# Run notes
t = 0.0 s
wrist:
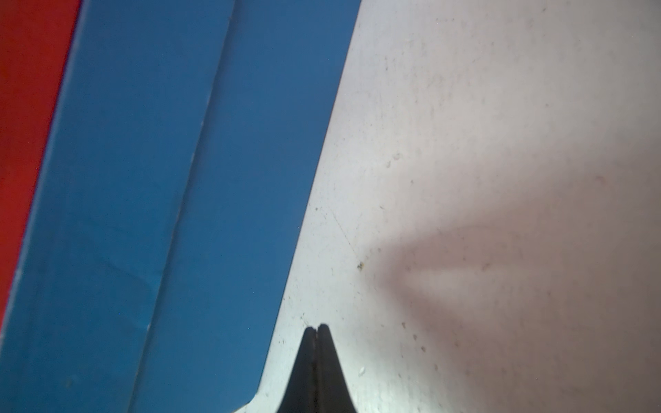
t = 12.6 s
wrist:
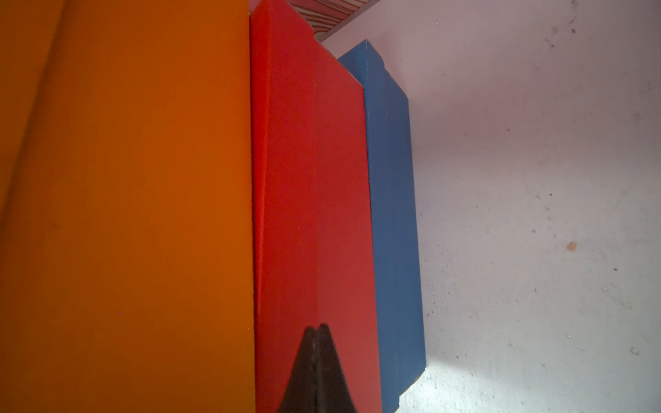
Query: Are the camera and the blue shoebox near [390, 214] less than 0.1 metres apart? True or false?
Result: false
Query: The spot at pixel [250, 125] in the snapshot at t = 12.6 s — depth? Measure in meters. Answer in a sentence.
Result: The depth is 0.136 metres.
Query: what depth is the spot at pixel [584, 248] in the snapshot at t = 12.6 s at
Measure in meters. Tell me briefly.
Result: Depth: 0.201 metres.
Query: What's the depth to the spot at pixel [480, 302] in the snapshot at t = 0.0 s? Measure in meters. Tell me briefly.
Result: Estimated at 0.092 metres.
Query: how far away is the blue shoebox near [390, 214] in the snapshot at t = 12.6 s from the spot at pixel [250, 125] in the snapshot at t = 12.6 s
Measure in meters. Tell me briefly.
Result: 0.164 metres
